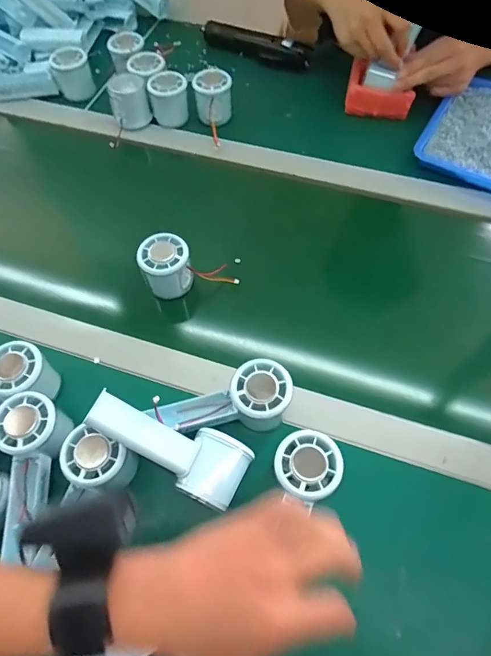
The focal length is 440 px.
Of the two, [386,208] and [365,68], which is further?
[386,208]

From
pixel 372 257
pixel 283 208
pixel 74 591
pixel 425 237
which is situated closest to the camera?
pixel 74 591

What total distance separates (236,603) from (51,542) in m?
0.123

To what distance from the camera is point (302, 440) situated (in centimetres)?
38.4

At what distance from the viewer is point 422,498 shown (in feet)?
1.345

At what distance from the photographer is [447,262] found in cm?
98.3

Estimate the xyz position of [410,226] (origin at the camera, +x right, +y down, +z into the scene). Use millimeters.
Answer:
(391, -240, 1042)

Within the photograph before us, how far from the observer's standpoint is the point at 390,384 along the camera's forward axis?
1.106 meters

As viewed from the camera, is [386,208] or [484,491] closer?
[484,491]

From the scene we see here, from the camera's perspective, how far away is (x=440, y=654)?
1.170 feet

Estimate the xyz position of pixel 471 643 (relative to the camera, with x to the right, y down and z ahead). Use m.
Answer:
(0.185, 0.258, 0.359)

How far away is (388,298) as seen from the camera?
1117 millimetres

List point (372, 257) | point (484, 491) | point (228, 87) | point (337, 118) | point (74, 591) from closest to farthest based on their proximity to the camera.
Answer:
point (74, 591)
point (484, 491)
point (228, 87)
point (337, 118)
point (372, 257)

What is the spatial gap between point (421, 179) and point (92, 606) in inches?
24.99

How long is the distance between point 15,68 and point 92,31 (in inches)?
6.74

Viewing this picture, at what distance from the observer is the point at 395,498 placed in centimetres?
41.4

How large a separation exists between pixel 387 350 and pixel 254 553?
918 millimetres

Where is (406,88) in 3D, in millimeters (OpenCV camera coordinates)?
(234, -349, 640)

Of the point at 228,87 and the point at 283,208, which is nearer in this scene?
the point at 228,87

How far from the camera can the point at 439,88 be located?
66.1cm

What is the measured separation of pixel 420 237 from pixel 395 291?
0.469ft

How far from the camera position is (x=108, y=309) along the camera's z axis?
203.2 cm

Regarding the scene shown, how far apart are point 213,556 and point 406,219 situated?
3.132ft
